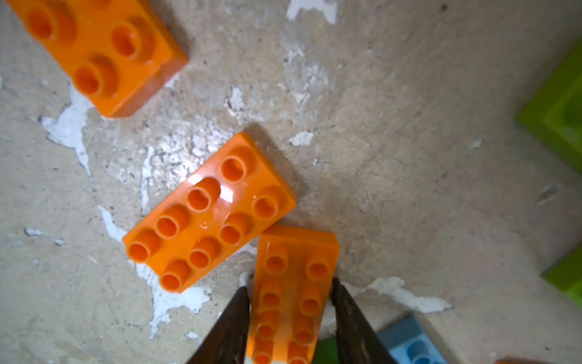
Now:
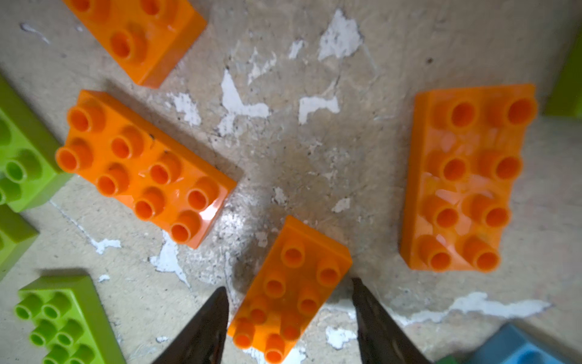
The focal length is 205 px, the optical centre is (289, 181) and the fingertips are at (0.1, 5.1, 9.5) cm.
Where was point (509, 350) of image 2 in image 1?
[404, 337]
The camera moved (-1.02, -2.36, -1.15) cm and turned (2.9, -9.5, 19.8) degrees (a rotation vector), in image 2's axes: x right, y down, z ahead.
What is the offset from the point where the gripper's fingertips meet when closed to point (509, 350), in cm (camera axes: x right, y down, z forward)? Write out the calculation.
Match in image 1: (404, 337)
Lens distortion: small
Without the rotation = (404, 337) rotated by (-2.9, 9.5, -19.8) degrees = (519, 314)
Shift in y = 314 - 350 = -36 px
Pixels from centre = 314 - 181 = 133 px
Depth = (focal length · move down - pixels from centre · move ahead) / shift = (205 · (-2.36) - 133 · (-1.15)) / (-36) = (-483.8 - (-152.95)) / (-36) = -330.85 / (-36) = 9.2 cm
Right of the camera ≈ 9.9 cm
Down from the camera ≈ 7.1 cm
Offset = (right, down, depth) - fingertips = (9.9, 7.1, 9.2) - (0.1, 5.1, 9.5) = (9.8, 2.0, -0.3) cm
Between the fingers? no
